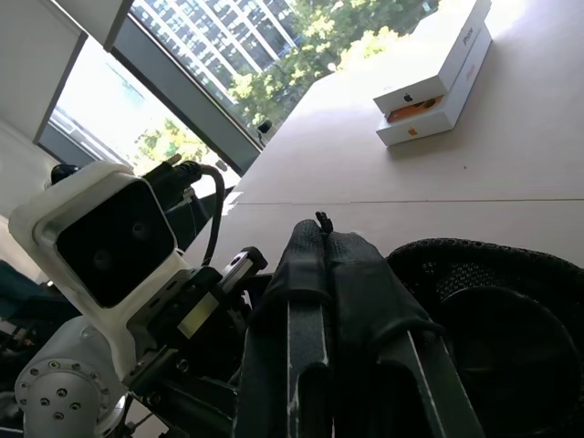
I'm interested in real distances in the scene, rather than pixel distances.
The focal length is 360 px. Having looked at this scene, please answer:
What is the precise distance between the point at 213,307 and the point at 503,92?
390 mm

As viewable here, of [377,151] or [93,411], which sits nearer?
[93,411]

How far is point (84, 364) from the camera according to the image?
21.2 centimetres

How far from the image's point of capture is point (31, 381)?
0.20m

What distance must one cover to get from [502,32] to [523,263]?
39.8 centimetres

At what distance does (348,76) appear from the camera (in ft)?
2.51

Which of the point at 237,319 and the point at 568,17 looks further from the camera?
the point at 568,17

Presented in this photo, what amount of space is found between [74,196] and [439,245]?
196 mm

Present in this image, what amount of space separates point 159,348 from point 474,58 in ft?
1.51

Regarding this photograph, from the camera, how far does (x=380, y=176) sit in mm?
445

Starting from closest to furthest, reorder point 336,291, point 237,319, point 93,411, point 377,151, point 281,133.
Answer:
point 336,291 → point 237,319 → point 93,411 → point 377,151 → point 281,133

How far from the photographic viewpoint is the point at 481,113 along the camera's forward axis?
1.267 feet

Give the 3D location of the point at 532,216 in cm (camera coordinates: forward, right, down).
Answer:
(27.4, 18.7, -0.3)

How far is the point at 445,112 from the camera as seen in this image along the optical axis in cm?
39.2

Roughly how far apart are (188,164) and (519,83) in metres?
0.37

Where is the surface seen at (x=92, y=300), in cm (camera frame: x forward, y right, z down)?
(13.9, -7.6, 3.1)

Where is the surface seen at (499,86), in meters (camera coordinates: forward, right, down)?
(0.393, 0.232, -0.148)

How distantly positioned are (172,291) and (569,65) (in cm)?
41.0

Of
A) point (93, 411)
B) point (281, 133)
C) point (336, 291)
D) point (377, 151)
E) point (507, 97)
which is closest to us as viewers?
point (336, 291)

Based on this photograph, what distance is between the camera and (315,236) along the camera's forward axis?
3.45 inches

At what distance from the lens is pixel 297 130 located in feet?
2.50

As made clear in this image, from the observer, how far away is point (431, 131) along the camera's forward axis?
41.8cm

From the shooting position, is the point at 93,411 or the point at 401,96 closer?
the point at 93,411
